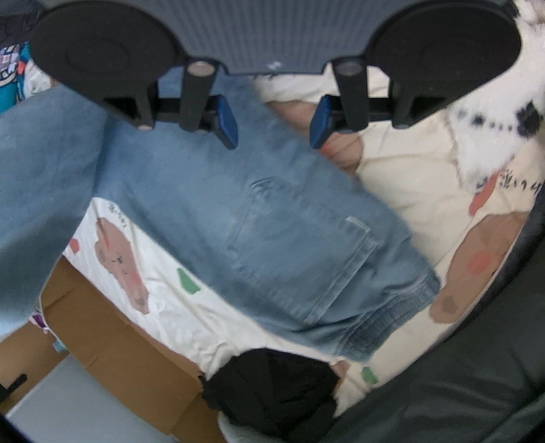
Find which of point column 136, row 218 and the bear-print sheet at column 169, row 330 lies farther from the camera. The bear-print sheet at column 169, row 330
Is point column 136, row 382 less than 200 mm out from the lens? Nope
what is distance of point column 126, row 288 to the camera 502 mm
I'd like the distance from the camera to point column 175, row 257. 362 mm
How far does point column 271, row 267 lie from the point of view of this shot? 312 mm
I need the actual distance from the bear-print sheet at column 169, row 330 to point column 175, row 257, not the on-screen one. 257 mm
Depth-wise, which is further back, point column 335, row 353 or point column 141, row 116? Point column 335, row 353
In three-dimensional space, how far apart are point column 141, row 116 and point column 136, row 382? 747 mm
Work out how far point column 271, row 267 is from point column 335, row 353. 136 mm
